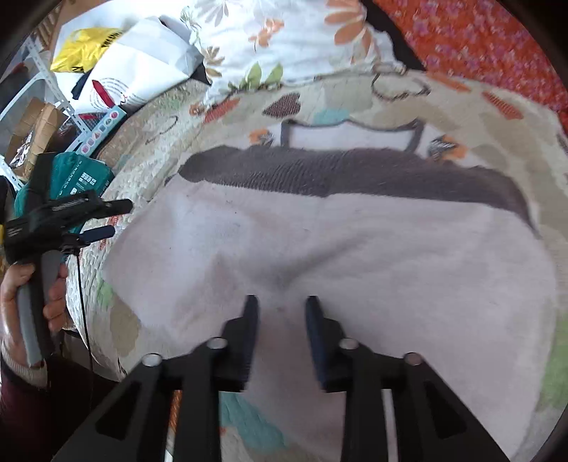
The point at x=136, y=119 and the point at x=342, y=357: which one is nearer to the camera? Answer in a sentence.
In the comparison between the point at x=136, y=119 and the point at x=342, y=357, the closer to the camera is the point at x=342, y=357.
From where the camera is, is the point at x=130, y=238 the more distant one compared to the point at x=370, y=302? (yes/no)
Yes.
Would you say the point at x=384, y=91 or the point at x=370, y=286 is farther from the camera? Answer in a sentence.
Looking at the point at x=384, y=91 and the point at x=370, y=286, the one further back is the point at x=384, y=91.
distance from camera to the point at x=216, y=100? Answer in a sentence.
The depth of the point at x=216, y=100 is 0.400 metres.
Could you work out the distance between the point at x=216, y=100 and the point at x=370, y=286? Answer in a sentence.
The distance separating the point at x=216, y=100 and the point at x=370, y=286 is roughly 0.488 metres.
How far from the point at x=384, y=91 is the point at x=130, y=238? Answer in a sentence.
The estimated distance from the point at x=384, y=91 to the point at x=130, y=238 is 0.399 metres.
